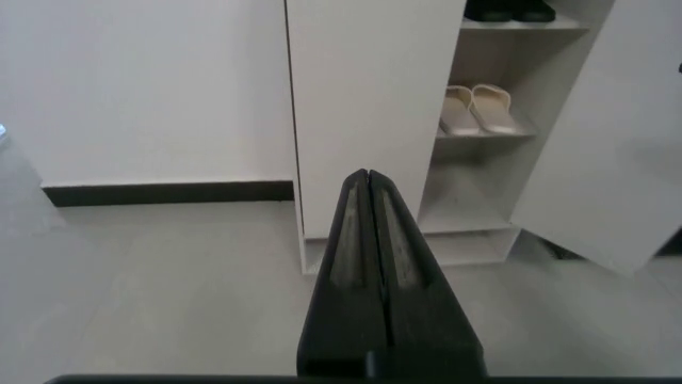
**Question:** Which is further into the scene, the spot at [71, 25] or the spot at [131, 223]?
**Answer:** The spot at [131, 223]

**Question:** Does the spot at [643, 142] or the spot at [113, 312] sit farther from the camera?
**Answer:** The spot at [113, 312]

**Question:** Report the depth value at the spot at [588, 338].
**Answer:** About 704 mm

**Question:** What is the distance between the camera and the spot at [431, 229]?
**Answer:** About 732 mm

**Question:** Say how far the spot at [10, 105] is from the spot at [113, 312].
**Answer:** About 508 mm

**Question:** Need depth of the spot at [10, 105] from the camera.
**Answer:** About 749 mm

